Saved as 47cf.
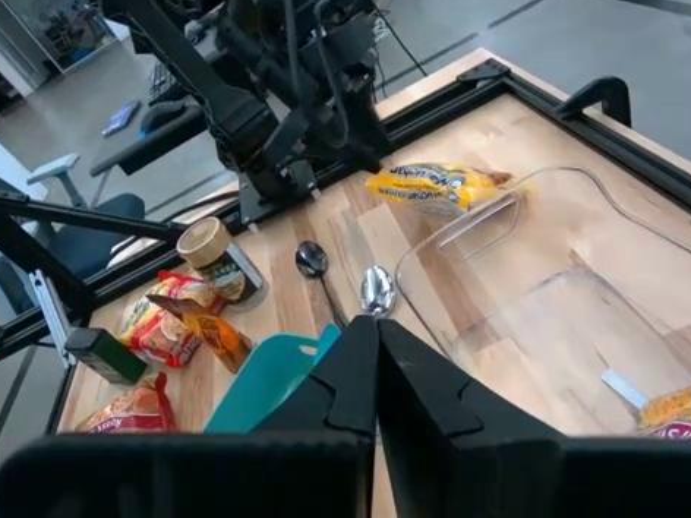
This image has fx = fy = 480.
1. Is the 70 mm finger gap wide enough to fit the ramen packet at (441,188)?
yes
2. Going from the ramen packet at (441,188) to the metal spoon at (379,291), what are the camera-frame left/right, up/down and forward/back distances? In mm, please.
59 to the left, 105 down, 21 forward
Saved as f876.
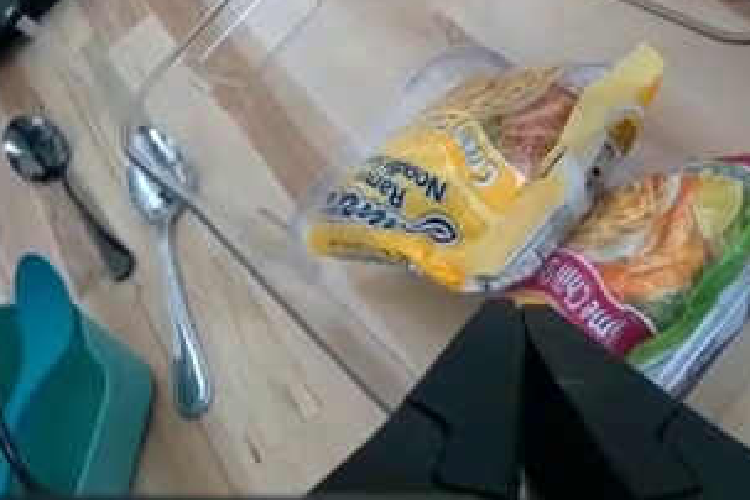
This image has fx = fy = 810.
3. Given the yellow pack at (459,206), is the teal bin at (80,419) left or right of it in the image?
left
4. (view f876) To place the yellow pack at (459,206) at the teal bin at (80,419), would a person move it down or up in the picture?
down
